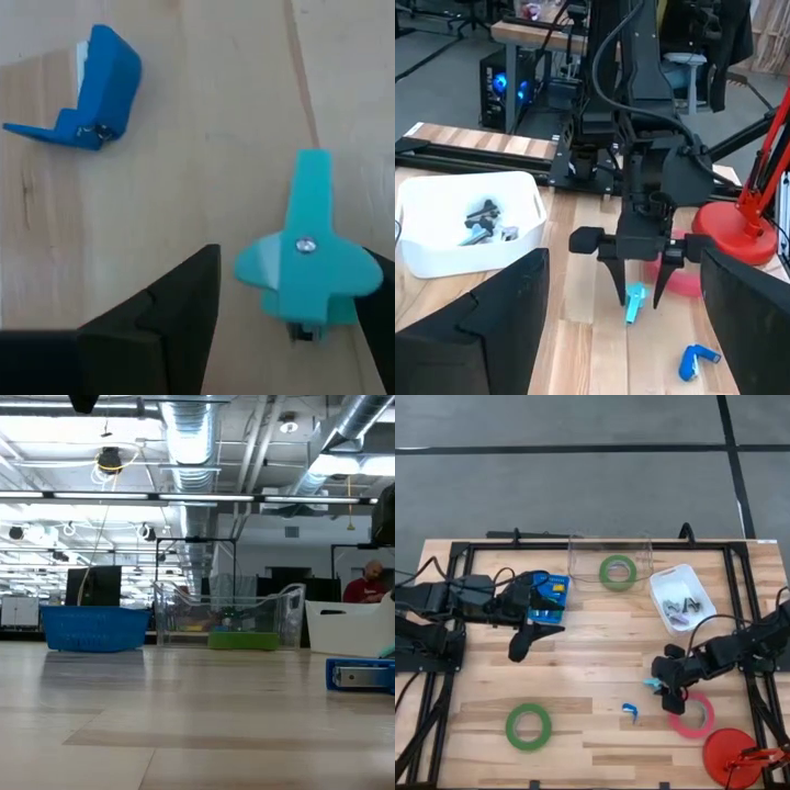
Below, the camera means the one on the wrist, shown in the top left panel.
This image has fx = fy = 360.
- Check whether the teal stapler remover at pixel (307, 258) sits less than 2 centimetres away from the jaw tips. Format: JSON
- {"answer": false}
